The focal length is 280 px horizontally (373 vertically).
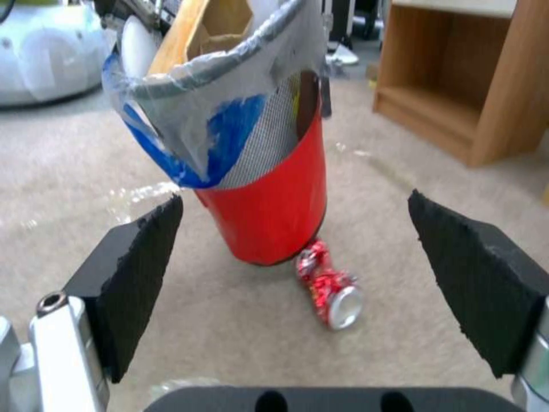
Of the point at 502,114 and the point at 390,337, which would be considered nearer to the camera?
the point at 390,337

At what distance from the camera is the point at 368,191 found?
0.673 metres

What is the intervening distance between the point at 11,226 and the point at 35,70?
715 mm

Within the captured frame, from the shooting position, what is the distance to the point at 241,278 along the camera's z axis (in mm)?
479

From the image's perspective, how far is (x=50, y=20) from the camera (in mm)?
1046

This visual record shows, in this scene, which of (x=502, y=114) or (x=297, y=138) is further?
(x=502, y=114)

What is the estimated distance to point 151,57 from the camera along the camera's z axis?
331mm

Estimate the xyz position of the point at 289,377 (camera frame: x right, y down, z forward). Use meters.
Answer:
(0.018, 0.167, 0.364)

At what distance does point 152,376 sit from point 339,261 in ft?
1.075

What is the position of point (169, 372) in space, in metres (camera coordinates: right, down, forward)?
(-0.139, 0.163, 0.365)

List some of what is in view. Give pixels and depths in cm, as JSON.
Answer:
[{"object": "crushed red can", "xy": [331, 292], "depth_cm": 41.6}]

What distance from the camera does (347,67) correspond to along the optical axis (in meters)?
1.533

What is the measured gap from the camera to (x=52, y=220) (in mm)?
573

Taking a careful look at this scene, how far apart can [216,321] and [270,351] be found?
91mm

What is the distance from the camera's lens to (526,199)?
656 mm

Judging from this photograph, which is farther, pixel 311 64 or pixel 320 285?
pixel 320 285

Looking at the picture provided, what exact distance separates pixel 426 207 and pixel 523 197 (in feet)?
2.513

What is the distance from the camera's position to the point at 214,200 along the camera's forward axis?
13.42 inches
